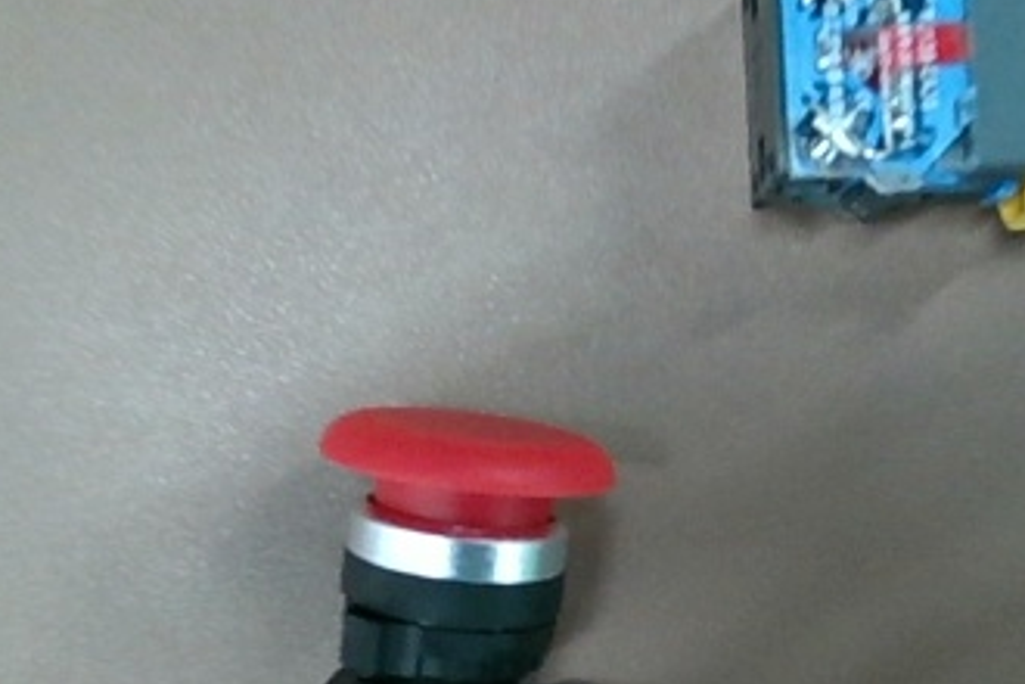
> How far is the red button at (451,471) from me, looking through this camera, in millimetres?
Seen from the camera, the red button at (451,471) lies at a depth of 145 millimetres.
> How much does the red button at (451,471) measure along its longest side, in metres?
From one end to the other, the red button at (451,471) is roughly 0.036 metres.
